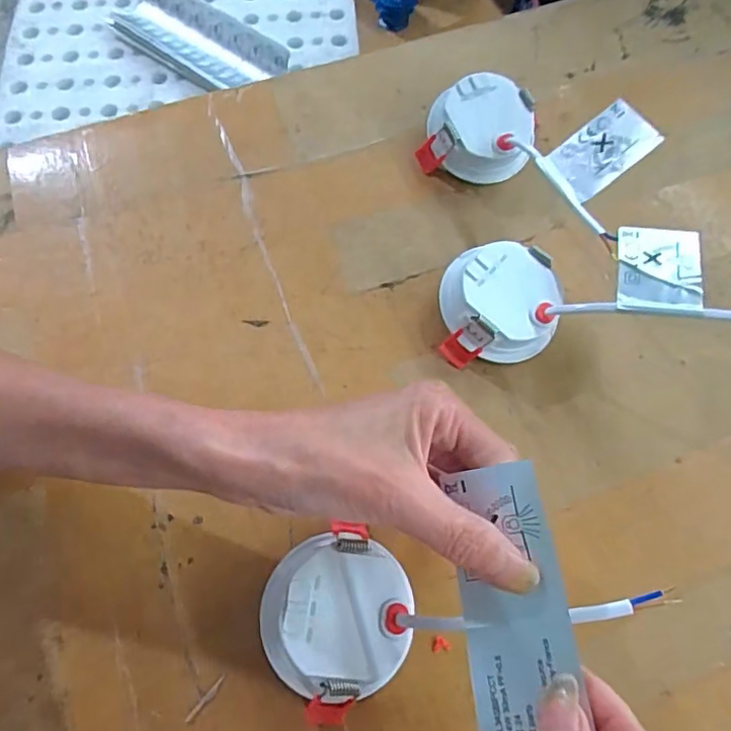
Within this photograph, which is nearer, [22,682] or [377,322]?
[22,682]

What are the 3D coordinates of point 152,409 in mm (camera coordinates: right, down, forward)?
(-85, 18, 238)

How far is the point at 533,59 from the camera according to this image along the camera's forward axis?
43.6 centimetres

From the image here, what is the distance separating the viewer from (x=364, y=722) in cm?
27.0

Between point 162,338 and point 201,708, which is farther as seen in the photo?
point 162,338

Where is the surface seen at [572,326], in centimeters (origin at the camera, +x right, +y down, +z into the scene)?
(12.4, -2.3, 34.9)

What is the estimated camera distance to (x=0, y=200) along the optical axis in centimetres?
39.2

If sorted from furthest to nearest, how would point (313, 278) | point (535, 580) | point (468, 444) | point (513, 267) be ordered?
point (313, 278) → point (513, 267) → point (468, 444) → point (535, 580)

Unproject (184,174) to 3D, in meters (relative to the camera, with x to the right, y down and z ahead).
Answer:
(-0.122, -0.129, 0.400)

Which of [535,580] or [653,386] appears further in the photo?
[653,386]

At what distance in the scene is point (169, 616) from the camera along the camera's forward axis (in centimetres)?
28.9

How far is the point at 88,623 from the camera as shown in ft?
0.941

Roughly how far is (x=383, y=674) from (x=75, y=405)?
0.174m

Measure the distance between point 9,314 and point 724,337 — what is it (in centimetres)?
43.0

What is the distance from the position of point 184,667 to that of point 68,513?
0.325ft

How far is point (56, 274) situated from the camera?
0.372 m

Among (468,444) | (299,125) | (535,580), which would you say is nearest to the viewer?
(535,580)

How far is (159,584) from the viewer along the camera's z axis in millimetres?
295

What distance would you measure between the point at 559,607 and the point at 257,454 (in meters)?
0.125

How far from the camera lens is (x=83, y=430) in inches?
9.54

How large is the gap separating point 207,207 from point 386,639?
0.926ft

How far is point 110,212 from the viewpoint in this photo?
388mm

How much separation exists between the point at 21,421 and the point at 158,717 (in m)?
0.147
